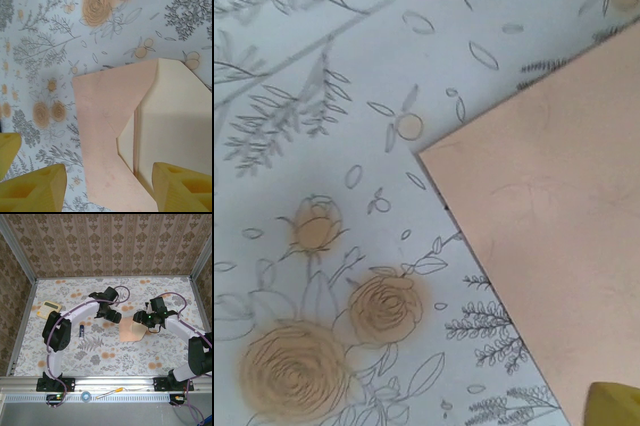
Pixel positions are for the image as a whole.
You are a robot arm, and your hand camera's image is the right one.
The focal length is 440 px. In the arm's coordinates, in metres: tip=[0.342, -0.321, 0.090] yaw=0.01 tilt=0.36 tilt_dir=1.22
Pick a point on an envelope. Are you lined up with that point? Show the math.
Envelope: pixel (584, 235)
Spot straight below the gripper: (366, 319)
Gap right in the image ≈ 0.082 m
Gap up in the image ≈ 0.028 m
Image right, in the arm's axes = (cos(yaw), sin(yaw)) = (cos(0.01), sin(0.01)) = (1.000, 0.010)
Image up, in the arm's axes = (-sin(yaw), cos(yaw)) = (-0.010, 1.000)
Move = gap right × image right + gap up × image up = 0.082 × (1.000, 0.010) + 0.028 × (-0.010, 1.000) = (0.082, 0.029) m
Target = tip + move = (0.342, -0.321) + (0.082, 0.029) = (0.424, -0.292) m
Length of the move = √(0.082² + 0.029²) = 0.087 m
Lined up (within 0.02 m)? 0.087 ≥ 0.02, so no
